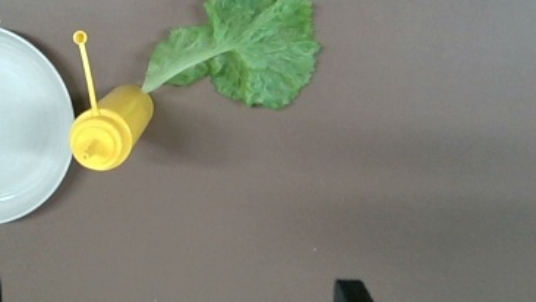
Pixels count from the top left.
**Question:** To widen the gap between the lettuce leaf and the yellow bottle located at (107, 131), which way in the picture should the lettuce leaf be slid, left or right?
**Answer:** right

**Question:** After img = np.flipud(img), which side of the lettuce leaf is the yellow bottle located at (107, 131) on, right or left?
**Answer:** left

